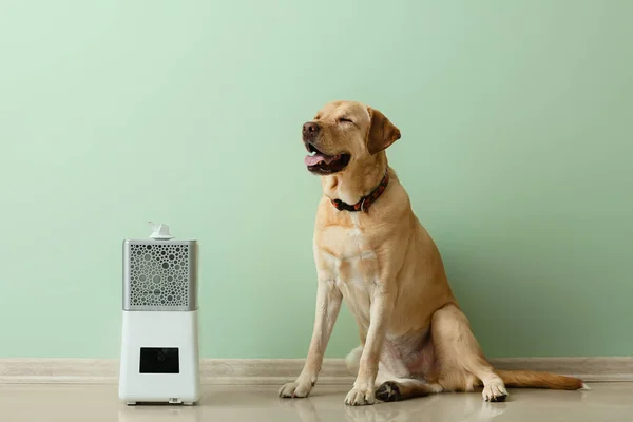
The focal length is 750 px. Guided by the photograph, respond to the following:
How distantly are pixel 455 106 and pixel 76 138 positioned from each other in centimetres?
148

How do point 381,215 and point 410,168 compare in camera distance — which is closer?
point 381,215

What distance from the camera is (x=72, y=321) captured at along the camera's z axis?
2.88 meters

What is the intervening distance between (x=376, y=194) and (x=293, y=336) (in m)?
0.73

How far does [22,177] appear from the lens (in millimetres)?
2900

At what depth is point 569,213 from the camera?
2.96 metres

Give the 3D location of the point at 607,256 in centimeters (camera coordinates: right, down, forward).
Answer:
(114, 18, 295)

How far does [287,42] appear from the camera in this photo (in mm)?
2936

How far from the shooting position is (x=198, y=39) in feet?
9.60

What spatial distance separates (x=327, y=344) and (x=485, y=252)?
73 centimetres

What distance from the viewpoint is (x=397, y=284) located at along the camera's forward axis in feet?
8.38

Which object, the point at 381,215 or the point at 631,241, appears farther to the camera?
the point at 631,241

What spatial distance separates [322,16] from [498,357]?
150 centimetres

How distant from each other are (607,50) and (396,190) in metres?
1.11

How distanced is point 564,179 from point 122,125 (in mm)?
1743

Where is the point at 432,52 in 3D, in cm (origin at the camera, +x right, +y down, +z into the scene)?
(45, -62, 295)

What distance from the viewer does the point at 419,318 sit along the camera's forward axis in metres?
2.66

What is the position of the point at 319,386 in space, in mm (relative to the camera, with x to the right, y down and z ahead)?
(10, 657, 2812)

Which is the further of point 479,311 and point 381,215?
point 479,311

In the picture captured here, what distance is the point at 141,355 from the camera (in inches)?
94.8

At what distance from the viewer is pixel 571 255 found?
9.70 ft
